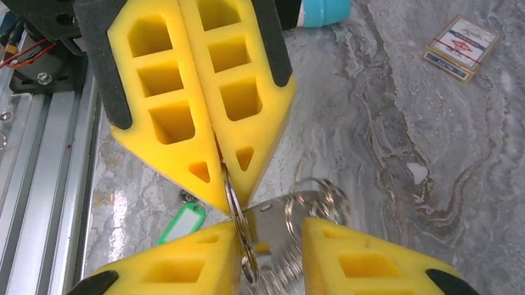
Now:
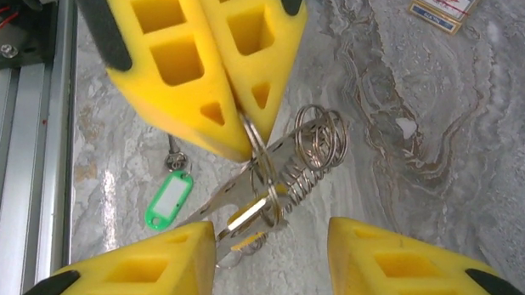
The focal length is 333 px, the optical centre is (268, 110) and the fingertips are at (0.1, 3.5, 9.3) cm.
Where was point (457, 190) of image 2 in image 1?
[468, 240]
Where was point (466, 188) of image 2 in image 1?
[478, 239]
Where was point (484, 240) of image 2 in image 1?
out of view
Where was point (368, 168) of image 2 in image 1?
[377, 212]
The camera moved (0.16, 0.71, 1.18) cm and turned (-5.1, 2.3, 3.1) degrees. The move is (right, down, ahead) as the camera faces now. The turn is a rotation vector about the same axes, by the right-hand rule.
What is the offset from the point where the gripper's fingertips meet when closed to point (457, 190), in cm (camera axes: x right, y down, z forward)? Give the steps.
Same point in image 1: (468, 240)
Lens distortion: small
Corrected for the turn = (468, 240) rotated by (5.1, -2.3, -3.1) degrees = (451, 194)
Disparity in x = 451 - 457 = -6 px, too small to triangulate
Depth by eye ≈ 27.6 cm
Right of the camera ≈ 15.8 cm
Down from the camera ≈ 6.7 cm
From the fingertips = (right, down, depth) - fingertips = (15.8, 6.7, 27.6) - (0.1, 3.5, 9.3) = (15.7, 3.2, 18.3) cm
If I closed now, would that point be between the fingertips? no
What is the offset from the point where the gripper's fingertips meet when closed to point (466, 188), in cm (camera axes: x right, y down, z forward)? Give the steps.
Same point in image 1: (478, 239)
Lens distortion: small
Corrected for the turn = (478, 239) rotated by (5.1, -2.3, -3.1) degrees = (460, 193)
Disparity in x = 460 - 466 = -6 px, too small to triangulate
Depth by eye ≈ 27.7 cm
Right of the camera ≈ 16.7 cm
Down from the camera ≈ 6.6 cm
From the fingertips = (right, down, depth) - fingertips = (16.7, 6.6, 27.7) - (0.1, 3.5, 9.3) = (16.6, 3.1, 18.4) cm
If I closed now, would that point be between the fingertips? no
